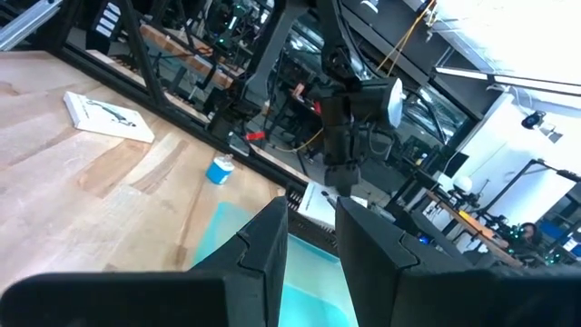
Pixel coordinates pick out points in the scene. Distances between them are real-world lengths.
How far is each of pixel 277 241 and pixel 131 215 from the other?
324 millimetres

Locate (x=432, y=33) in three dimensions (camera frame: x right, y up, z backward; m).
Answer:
(2.010, 1.820, -4.127)

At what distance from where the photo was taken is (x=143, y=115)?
1.920ft

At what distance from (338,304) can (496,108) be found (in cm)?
497.1

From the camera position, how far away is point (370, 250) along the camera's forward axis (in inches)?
2.80

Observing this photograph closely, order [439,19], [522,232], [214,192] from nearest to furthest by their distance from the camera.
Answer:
[214,192] < [522,232] < [439,19]

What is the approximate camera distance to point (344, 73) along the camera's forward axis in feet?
1.59

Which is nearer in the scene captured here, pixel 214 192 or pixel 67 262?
pixel 67 262

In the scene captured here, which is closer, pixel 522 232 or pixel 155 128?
pixel 155 128

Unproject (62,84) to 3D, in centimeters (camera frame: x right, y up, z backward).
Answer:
(-38.6, 13.4, -50.0)

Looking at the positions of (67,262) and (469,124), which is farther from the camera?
(469,124)

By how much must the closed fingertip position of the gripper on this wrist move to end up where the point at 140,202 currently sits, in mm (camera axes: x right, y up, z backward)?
(-198, -31, -263)

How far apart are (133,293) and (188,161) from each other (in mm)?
532

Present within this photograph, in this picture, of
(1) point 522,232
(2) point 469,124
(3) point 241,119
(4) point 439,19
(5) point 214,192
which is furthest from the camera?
(2) point 469,124

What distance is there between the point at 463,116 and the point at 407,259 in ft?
16.75

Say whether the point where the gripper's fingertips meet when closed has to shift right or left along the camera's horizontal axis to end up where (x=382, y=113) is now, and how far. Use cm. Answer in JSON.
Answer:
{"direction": "right", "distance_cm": 14.0}

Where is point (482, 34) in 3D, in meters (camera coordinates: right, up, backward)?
(2.354, 1.570, -3.576)

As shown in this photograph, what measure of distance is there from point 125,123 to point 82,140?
0.291ft

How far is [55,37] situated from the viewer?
22.35 inches

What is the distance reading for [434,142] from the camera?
4.32 m

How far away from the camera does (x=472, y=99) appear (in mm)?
4311

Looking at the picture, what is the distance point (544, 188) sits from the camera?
3358mm

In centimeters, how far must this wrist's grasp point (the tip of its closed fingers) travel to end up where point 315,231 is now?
42.5

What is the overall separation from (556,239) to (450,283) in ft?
14.58

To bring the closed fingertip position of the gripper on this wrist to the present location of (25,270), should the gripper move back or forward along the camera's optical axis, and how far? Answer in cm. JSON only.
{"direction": "forward", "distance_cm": 11.9}

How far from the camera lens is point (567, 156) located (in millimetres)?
3842

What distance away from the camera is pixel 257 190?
2.019ft
